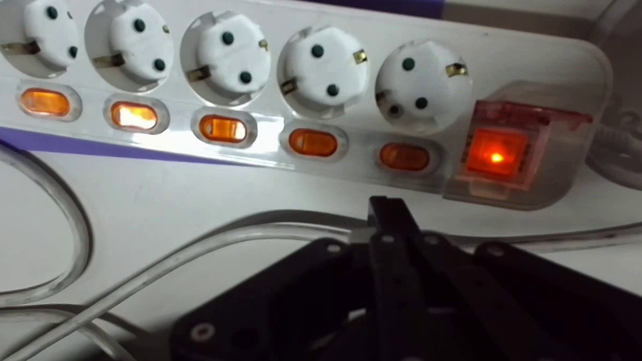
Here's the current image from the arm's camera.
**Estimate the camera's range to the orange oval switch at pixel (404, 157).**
Close to 17.6 cm.

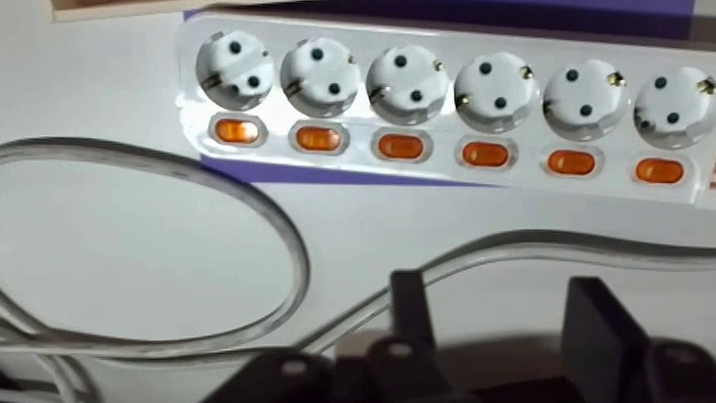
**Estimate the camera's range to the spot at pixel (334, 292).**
Close to 43.7 cm.

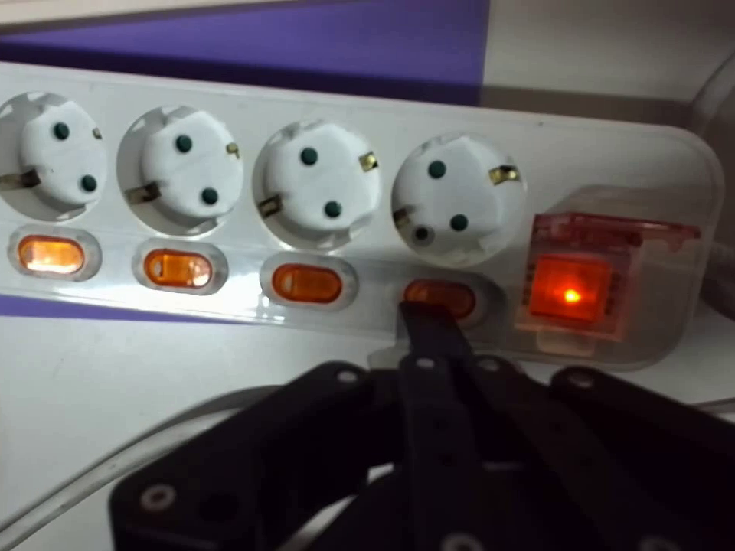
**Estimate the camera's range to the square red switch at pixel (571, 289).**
Close to 17.8 cm.

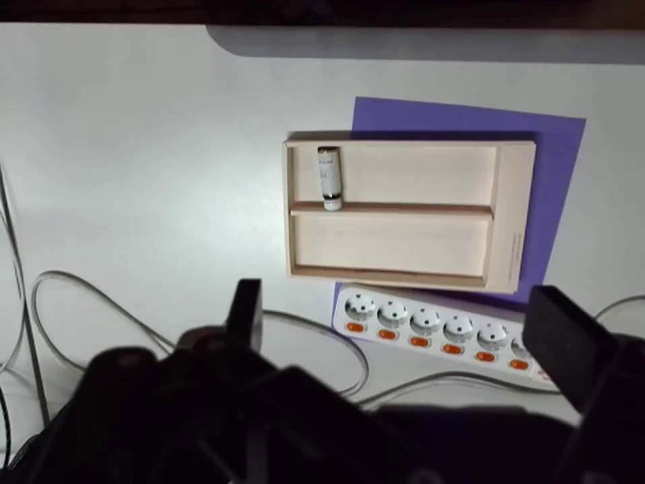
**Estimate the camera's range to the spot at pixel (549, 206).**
Close to 60.0 cm.

